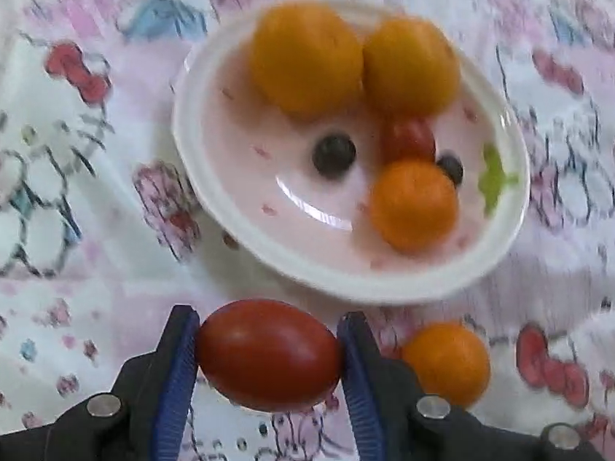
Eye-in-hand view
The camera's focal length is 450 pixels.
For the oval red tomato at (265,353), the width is 3.7 centimeters.
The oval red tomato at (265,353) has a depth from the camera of 10.4 centimeters.
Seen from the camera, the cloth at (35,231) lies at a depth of 18.8 centimeters.
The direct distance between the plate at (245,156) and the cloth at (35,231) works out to 11.3 centimeters.
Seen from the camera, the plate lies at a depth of 23.3 centimeters.
